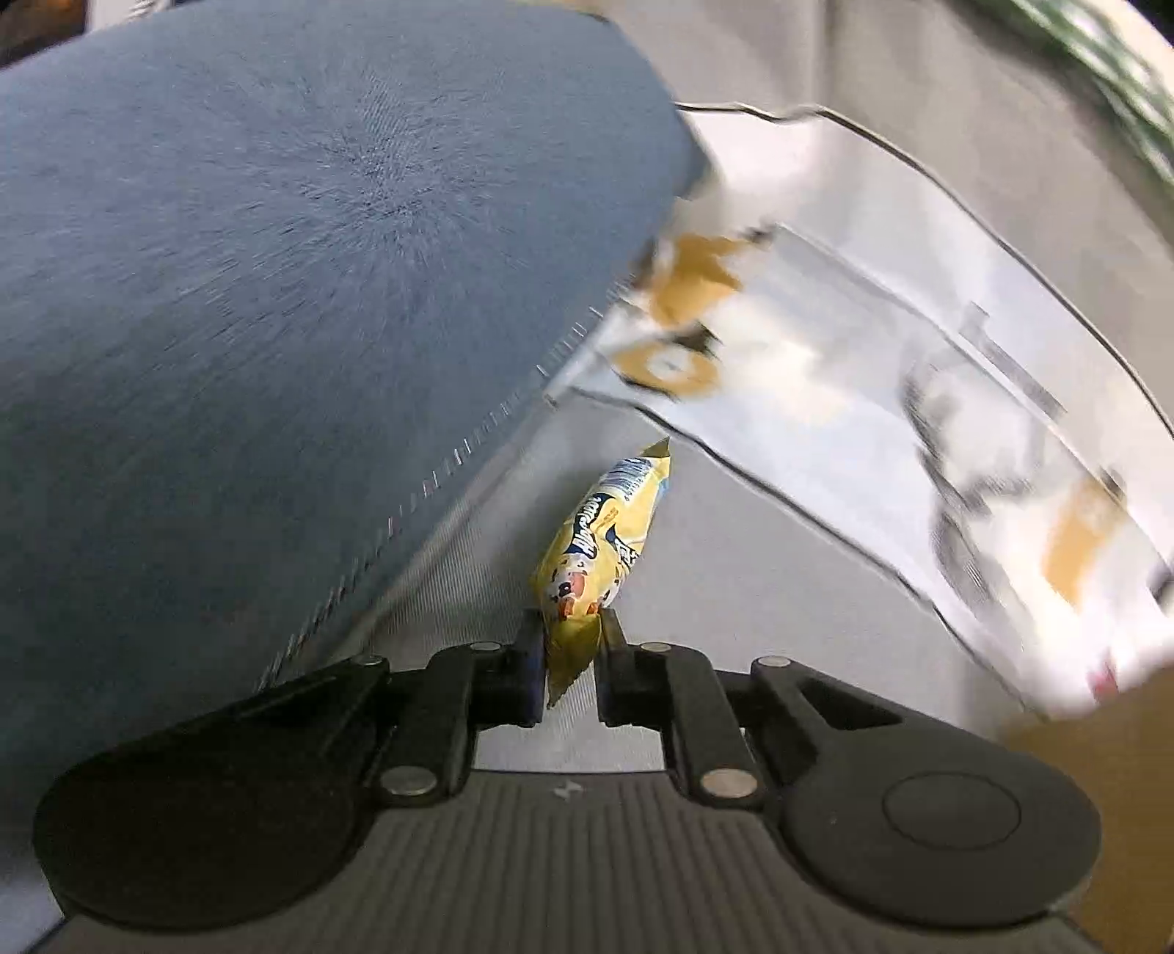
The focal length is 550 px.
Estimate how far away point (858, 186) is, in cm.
28.6
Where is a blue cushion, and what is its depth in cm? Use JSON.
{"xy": [294, 294], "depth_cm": 8.4}
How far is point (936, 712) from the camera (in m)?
0.223
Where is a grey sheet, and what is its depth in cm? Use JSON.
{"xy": [734, 588], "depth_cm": 23.1}
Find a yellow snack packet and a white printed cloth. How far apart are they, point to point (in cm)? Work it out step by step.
Yellow snack packet: pixel (599, 551), depth ≈ 14.9 cm
White printed cloth: pixel (844, 382), depth ≈ 35.5 cm
Gap in the image plane ≈ 21.3 cm
Depth gap = 35.5 - 14.9 = 20.6 cm
Straight-line distance = sqrt(gap in the image plane^2 + depth gap^2) = sqrt(21.3^2 + 20.6^2) = 29.6 cm
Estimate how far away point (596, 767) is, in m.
0.173
